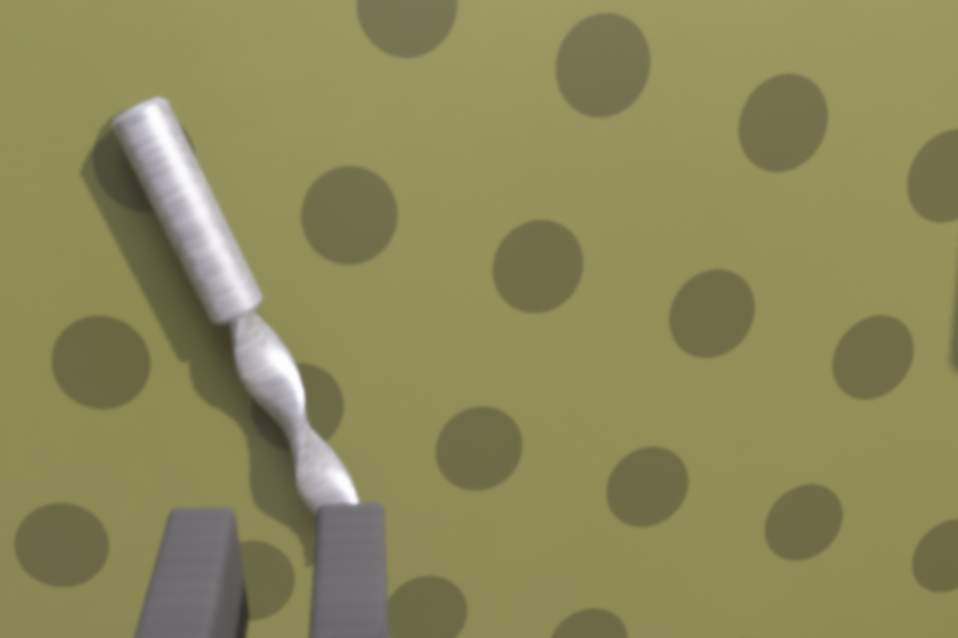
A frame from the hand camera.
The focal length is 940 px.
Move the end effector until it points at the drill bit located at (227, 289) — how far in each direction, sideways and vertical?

It needs 0.011 meters left and 0.004 meters up.

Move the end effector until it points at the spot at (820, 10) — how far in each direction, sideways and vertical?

It needs 0.075 meters right and 0.036 meters up.

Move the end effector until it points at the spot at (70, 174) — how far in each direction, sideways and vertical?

It needs 0.034 meters left and 0.018 meters up.

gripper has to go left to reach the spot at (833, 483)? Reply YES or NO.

NO.

